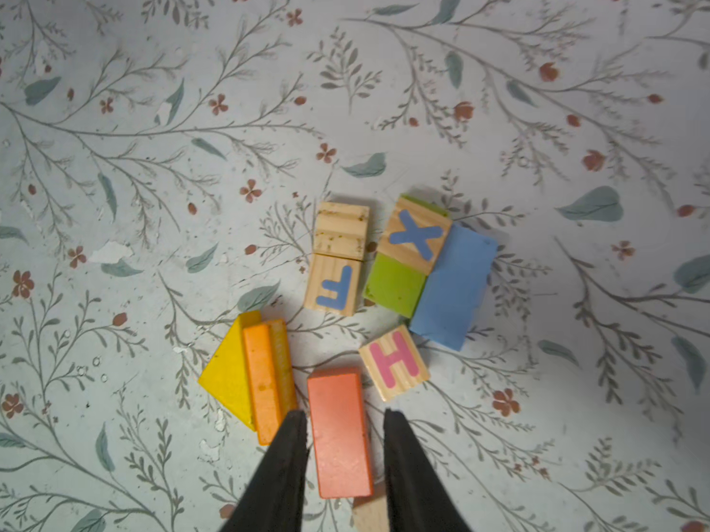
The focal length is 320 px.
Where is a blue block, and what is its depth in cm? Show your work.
Location: (455, 287)
Edge pixels: (434, 341), (477, 233)
Size in pixels = √((477 - 434)² + (341 - 233)²) = 116 px
Actual size ≈ 6.0 cm
Depth = focal length × actual size / size in pixels = 320 × 6.0 / 116 = 16.6 cm
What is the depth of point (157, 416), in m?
0.207
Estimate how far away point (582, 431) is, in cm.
17.3
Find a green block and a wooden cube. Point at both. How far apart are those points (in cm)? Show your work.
Green block: at (394, 287), depth ≈ 18.2 cm
Wooden cube: at (391, 356), depth ≈ 17.9 cm
Difference in the image plane ≈ 3.6 cm
Depth difference = 18.2 - 17.9 = 0.3 cm
Total distance = √(difference in the image plane² + depth difference²) = √(3.6² + 0.3²) = 3.6 cm
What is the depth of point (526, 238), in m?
0.187
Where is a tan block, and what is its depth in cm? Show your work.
Location: (340, 233)
Edge pixels: (337, 256), (344, 204)
Size in pixels = √((344 - 337)² + (256 - 204)²) = 52 px
Actual size ≈ 2.9 cm
Depth = focal length × actual size / size in pixels = 320 × 2.9 / 52 = 17.8 cm
